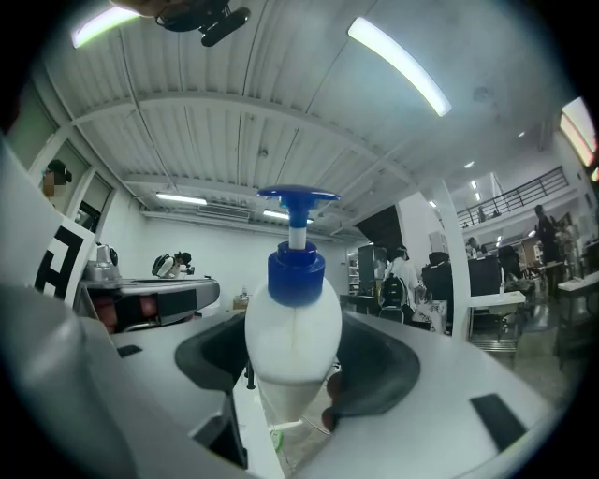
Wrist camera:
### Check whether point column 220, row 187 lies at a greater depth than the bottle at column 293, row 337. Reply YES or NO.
YES

